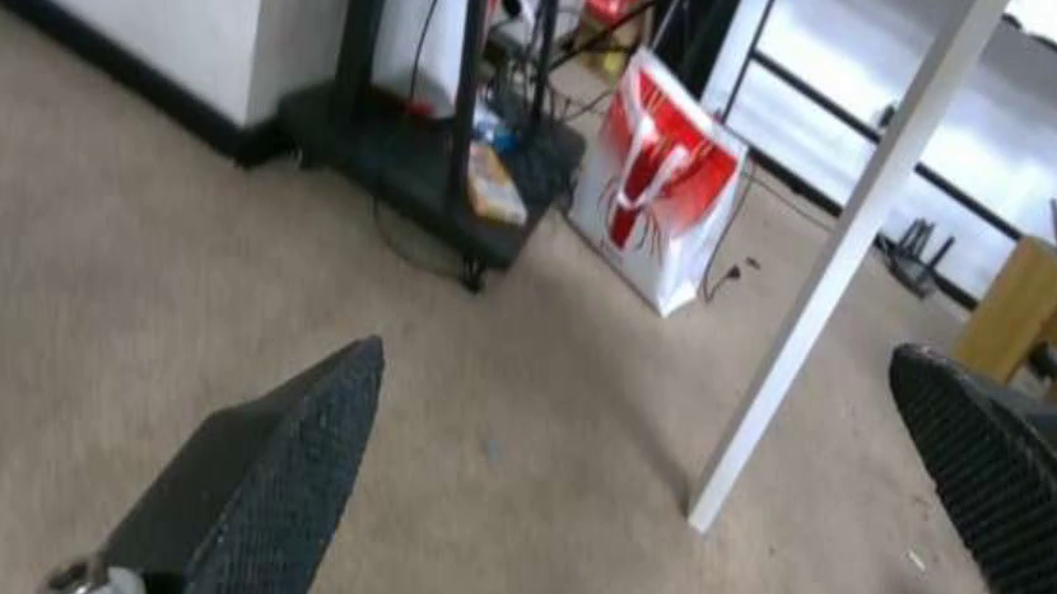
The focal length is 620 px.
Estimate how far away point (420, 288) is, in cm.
99.3
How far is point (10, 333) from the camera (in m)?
0.611
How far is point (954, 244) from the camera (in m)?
2.808
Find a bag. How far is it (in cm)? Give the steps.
Position in the image: (662, 164)
Edge pixels: (589, 153), (728, 215)
Apparent size = √((728 - 589)² + (215 - 153)²) = 152 px
True size ≈ 31.7 cm
Distance from the camera = focal length · true size / apparent size = 620 · 31.7 / 152 = 129.3 cm
